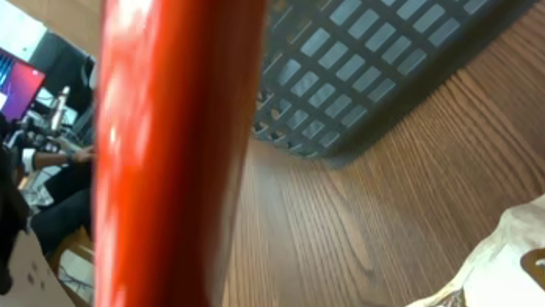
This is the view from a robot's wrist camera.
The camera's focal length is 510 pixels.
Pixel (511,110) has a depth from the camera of 46cm.
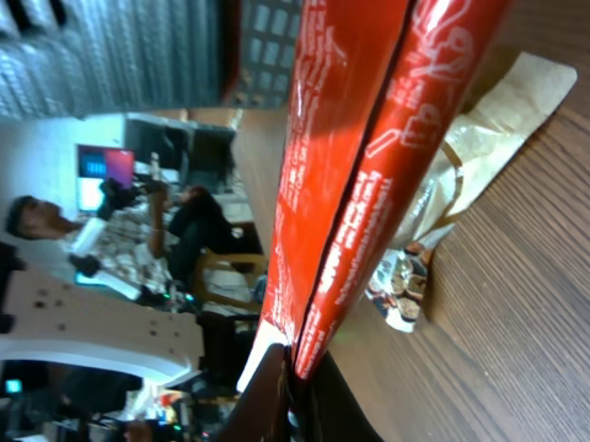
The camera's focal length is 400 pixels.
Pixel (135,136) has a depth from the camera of 349cm.
